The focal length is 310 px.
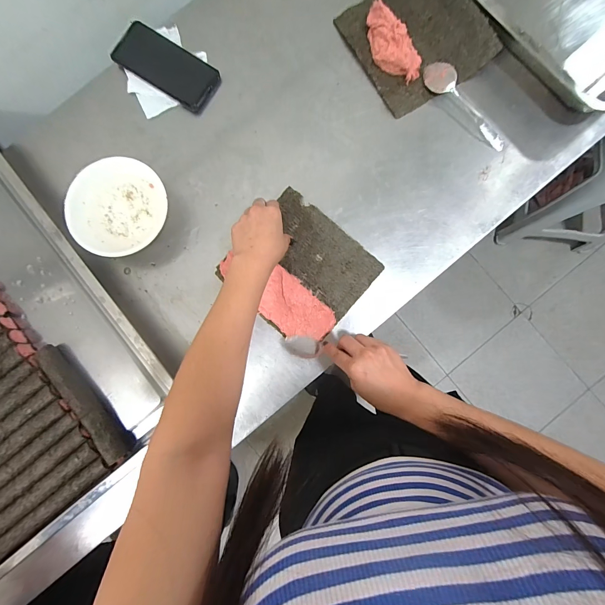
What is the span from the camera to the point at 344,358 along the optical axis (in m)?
0.398

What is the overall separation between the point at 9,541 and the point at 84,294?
363mm

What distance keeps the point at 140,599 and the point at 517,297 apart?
4.757 feet

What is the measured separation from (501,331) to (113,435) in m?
1.360

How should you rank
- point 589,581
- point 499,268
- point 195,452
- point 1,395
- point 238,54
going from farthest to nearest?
point 499,268, point 238,54, point 1,395, point 195,452, point 589,581

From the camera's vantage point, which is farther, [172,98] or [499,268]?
[499,268]

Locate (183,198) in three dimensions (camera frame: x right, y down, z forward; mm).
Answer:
(-189, -165, 489)

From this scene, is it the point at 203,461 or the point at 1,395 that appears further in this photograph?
the point at 1,395

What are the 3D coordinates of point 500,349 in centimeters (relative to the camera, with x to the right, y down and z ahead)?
(81.0, 19.2, 126.4)

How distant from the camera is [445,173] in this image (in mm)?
485

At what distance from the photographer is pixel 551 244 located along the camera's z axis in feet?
4.058

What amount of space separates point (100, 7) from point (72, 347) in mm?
522

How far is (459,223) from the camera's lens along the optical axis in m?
0.479

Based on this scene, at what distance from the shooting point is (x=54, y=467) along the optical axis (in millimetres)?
440

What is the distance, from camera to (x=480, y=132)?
0.478m

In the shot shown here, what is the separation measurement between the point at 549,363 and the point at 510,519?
142.1 centimetres

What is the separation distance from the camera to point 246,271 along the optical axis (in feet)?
1.136

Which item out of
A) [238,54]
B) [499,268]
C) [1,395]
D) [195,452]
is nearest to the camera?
[195,452]

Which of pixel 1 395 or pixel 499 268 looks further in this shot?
pixel 499 268

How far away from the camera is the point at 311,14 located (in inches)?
19.80

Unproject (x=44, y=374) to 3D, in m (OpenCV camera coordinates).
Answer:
(-0.378, 0.106, 0.454)

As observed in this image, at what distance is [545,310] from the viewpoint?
4.115ft

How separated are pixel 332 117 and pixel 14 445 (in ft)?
2.238
